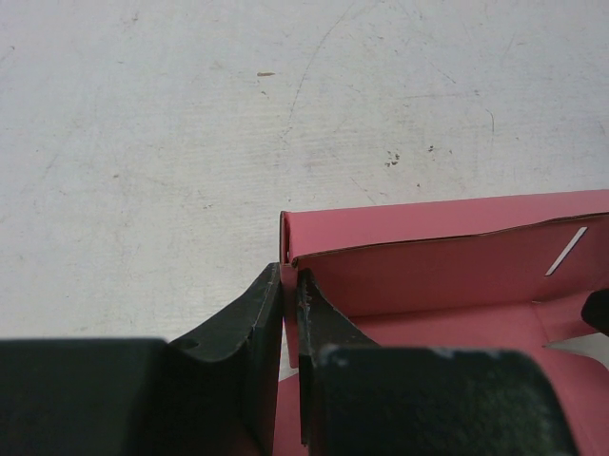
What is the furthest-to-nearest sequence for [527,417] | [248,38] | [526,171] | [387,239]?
[248,38] > [526,171] > [387,239] > [527,417]

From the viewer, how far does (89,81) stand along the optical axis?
271mm

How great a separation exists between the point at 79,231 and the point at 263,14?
20.9 centimetres

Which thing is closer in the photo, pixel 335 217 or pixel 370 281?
pixel 335 217

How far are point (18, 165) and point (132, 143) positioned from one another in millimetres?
76

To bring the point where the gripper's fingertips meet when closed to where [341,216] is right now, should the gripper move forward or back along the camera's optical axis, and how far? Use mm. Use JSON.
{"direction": "back", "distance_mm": 22}

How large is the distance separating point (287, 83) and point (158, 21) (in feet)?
0.406

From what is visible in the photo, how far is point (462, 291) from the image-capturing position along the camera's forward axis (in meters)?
0.167

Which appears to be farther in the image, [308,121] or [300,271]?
[308,121]

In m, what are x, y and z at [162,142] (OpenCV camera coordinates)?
(-0.093, -0.060, 0.247)

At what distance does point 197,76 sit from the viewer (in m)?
0.267

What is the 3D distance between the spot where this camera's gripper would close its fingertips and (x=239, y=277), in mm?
66

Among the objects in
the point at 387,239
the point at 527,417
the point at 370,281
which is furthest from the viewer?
the point at 370,281

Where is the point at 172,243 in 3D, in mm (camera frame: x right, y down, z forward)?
(-76, 7, 218)

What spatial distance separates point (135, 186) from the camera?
23.4cm

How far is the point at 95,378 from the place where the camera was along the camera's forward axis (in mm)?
31

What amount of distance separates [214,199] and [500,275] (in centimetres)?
15.9

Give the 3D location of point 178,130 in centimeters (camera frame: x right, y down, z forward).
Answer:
(-8.3, -6.8, 24.9)

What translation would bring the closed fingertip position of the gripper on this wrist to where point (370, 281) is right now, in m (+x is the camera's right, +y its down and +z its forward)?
(0.032, 0.003, 0.000)

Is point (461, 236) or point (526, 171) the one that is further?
point (526, 171)

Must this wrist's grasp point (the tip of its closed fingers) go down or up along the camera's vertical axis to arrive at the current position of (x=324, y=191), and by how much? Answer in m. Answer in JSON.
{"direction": "up", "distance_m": 0.042}

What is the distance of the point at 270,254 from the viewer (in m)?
0.212

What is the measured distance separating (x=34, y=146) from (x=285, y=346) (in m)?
0.263

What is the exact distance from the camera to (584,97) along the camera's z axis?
245 millimetres

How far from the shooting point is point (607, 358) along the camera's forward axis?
0.557 ft

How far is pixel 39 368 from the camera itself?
32 mm

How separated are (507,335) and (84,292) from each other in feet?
0.740
